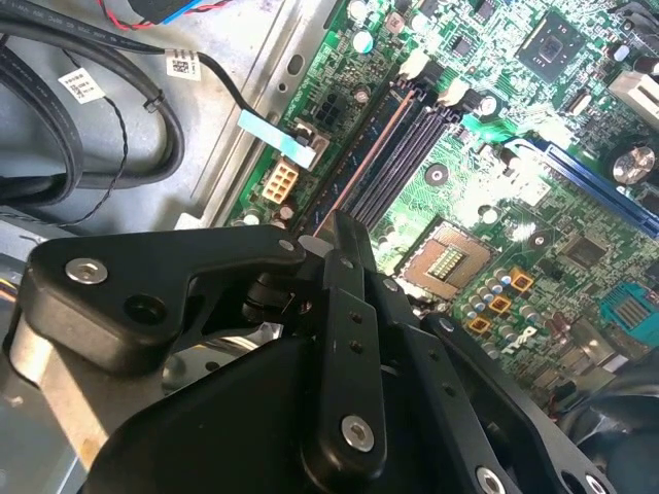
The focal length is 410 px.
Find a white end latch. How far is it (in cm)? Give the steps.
Position in the image: (417, 67)
Opposite edges: (404, 77), (423, 51)
Size in the image = √((423 − 404)² + (77 − 51)²) = 32 px
Real size ≈ 1.2 cm
Depth = focal length × real size / size in the image = 410 × 1.2 / 32 = 15.4 cm
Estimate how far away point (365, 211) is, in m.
0.206
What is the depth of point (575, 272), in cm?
23.9
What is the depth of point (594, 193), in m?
0.203
